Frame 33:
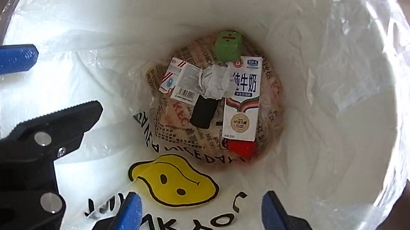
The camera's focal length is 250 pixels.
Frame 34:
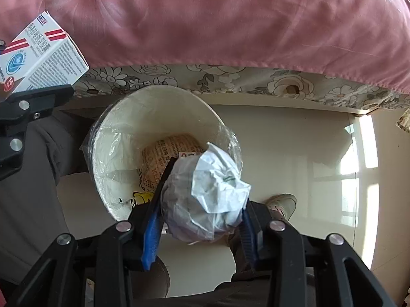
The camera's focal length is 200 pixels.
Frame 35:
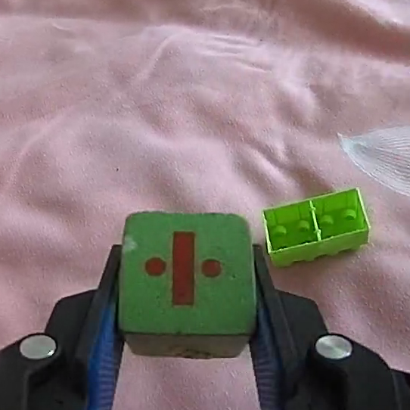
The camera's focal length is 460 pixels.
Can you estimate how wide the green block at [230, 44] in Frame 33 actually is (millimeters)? 38
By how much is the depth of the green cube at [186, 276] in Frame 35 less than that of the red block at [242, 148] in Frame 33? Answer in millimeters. 251
